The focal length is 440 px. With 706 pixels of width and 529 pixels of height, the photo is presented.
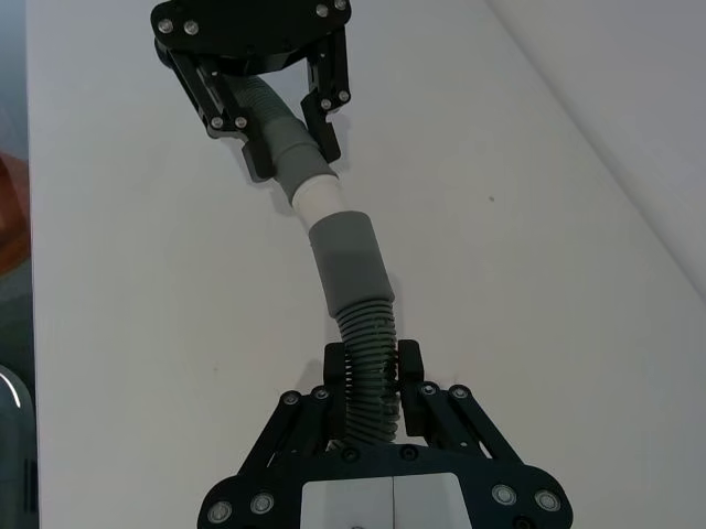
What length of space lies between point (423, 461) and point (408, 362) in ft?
0.17

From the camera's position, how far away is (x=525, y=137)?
396 millimetres

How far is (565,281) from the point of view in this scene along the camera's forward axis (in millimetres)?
323

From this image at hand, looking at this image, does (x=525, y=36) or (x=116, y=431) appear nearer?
(x=116, y=431)

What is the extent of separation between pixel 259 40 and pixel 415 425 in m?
0.16

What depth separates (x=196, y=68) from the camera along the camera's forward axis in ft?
0.57

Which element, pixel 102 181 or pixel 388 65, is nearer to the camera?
pixel 102 181

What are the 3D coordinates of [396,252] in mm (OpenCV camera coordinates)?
(28, -8, 295)

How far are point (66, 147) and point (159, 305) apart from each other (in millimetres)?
122

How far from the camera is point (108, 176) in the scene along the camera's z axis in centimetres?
25.9

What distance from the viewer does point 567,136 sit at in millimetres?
415

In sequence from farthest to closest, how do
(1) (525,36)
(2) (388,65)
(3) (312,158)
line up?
(1) (525,36)
(2) (388,65)
(3) (312,158)

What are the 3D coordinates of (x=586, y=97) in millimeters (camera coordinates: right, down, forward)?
(242, -175, 450)

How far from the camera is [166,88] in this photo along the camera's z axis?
301mm

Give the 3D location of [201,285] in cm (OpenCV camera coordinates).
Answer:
(-8.6, 1.2, 24.3)

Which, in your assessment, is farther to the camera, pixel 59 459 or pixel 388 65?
pixel 388 65

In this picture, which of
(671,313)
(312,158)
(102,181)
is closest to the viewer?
(312,158)

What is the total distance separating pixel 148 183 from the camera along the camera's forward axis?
264 mm

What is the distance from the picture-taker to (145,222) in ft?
0.83

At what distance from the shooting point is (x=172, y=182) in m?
0.27

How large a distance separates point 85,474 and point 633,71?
52.0 cm

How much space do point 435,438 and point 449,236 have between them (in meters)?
0.20

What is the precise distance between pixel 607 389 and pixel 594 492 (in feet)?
0.22
